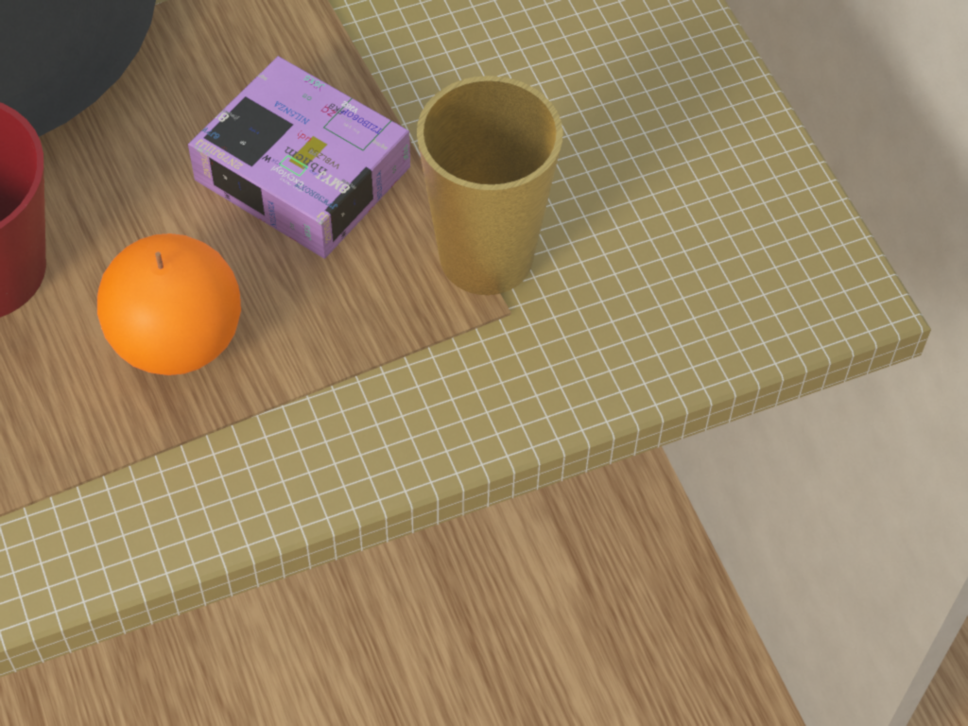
Depth of the box at (301,156) from the viewer in cm? -> 92.5
how far is it the box at (301,156) to the cup at (488,150)
In cm, please. -> 9.5
Does the point at (480,111) lie farther from the camera than the point at (796,509)? Answer yes or no. -> No
distance from camera to the cup at (488,150) in cm? -> 90.1
does the camera sit more than 190 cm from the point at (28,84)
Answer yes or no. -> No
